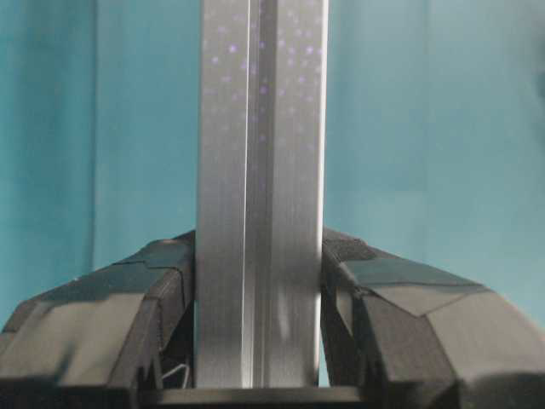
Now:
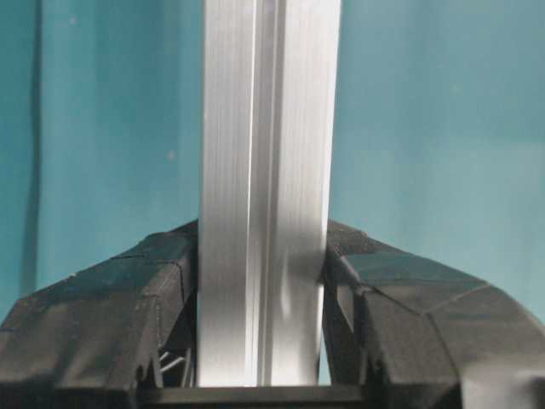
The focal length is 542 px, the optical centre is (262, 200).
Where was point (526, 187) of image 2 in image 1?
[414, 236]
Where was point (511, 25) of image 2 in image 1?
[394, 137]
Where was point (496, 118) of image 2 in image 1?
[390, 193]
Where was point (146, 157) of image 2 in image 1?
[169, 228]
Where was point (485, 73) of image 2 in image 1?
[381, 166]
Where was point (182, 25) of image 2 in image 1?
[190, 146]
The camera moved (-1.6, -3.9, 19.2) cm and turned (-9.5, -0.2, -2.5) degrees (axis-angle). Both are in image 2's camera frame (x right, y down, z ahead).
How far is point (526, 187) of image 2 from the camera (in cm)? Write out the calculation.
Same point in image 1: (414, 236)
Lens distortion: small
With the camera's turn undone = (414, 236) rotated by (9.5, 0.2, 2.5) degrees = (417, 153)
Disparity in x = 417 - 526 = -109 px
Pixels from centre = 417 - 262 = 155 px
Depth = (focal length · move right - pixels from centre · move ahead) / disparity = (542 · (-1.6) - 155 · 19.2) / (-109) = (-867.2 - 2976) / (-109) = -3843.2 / (-109) = 35.3 cm
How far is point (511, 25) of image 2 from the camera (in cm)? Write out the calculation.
Same point in image 1: (394, 137)
Lens distortion: small
With the camera's turn undone = (394, 137) rotated by (9.5, 0.2, 2.5) degrees = (405, 49)
Disparity in x = 405 - 511 = -106 px
Pixels from centre = 405 - 262 = 143 px
Depth = (focal length · move right - pixels from centre · move ahead) / disparity = (542 · (-1.6) - 143 · 19.2) / (-106) = (-867.2 - 2745.6) / (-106) = -3612.8 / (-106) = 34.1 cm
